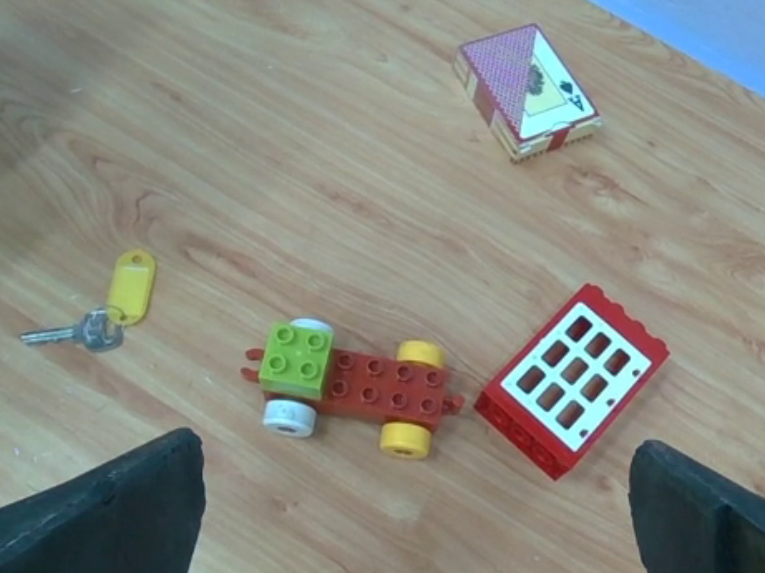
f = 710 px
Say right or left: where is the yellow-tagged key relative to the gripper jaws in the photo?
Left
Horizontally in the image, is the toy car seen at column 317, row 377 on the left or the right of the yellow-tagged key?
Right
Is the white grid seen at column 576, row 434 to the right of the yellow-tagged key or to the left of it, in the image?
Right
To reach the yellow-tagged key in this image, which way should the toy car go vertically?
Up
